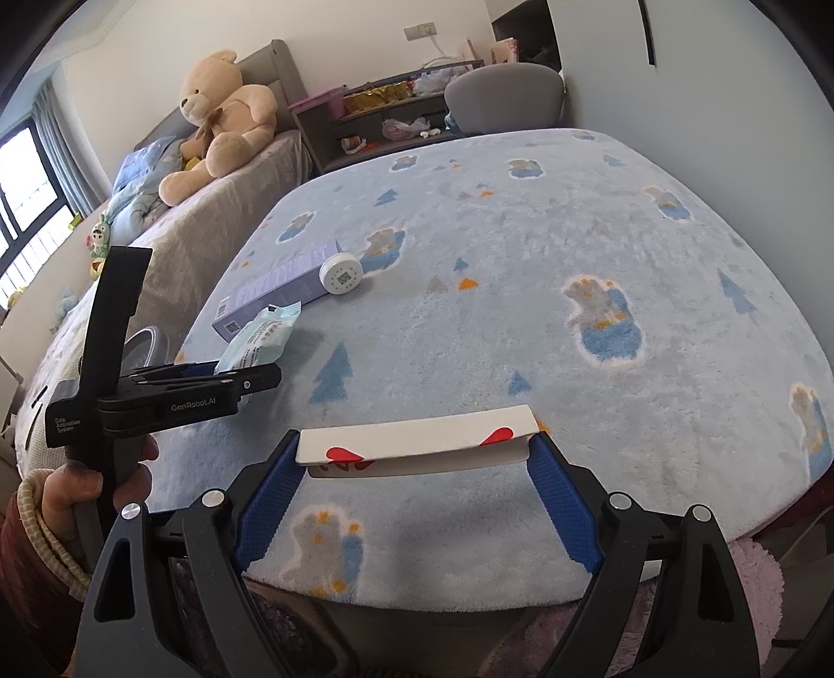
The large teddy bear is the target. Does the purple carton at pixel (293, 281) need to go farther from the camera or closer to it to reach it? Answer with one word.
Farther.
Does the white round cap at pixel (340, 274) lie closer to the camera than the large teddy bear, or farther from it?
Closer.
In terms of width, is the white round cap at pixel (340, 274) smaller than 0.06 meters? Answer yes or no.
Yes.
